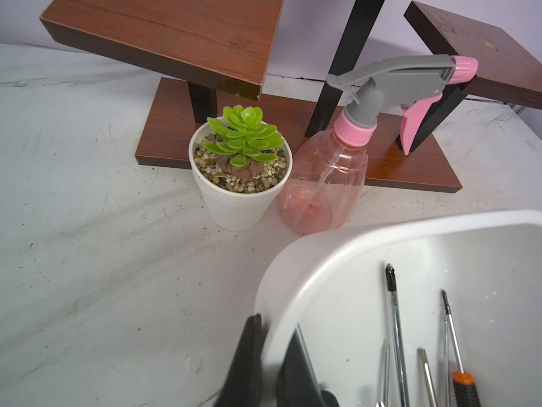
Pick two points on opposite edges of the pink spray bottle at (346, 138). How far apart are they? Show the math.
True size ≈ 18.4 cm
Edges: (281, 217), (417, 55)
Size in pixels = √((417 - 281)² + (217 - 55)²) = 212 px
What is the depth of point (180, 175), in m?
0.29
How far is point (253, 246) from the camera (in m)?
0.26
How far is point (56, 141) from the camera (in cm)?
27.5
